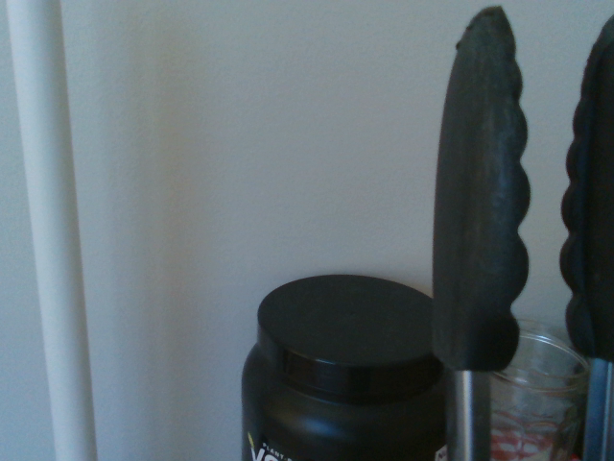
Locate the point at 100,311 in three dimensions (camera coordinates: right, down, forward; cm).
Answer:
(-13.0, 5.4, 36.7)

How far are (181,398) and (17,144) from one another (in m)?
0.19

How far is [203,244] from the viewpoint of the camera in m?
0.36

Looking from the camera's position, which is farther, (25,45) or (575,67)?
(575,67)

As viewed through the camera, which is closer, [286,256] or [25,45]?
[25,45]

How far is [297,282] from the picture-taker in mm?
374

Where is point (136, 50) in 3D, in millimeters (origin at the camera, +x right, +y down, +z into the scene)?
(-94, -96, 321)

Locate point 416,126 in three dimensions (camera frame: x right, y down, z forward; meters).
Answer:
(0.069, -0.063, 0.369)

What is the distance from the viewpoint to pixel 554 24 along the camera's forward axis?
1.213ft

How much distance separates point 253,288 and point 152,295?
0.06 m

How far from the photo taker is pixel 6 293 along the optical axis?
1.163 ft

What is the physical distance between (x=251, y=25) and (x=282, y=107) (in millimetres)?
49

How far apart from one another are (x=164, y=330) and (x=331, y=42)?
208mm

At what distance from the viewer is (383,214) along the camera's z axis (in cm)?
38.2

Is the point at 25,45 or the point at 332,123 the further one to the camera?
the point at 332,123

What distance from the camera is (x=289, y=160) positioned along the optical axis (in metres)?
0.36

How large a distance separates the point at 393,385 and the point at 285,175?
0.467ft

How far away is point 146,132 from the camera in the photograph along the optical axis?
337mm

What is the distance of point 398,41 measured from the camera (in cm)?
34.9

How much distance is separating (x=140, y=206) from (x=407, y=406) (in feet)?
0.63

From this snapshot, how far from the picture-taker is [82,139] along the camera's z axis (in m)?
0.33
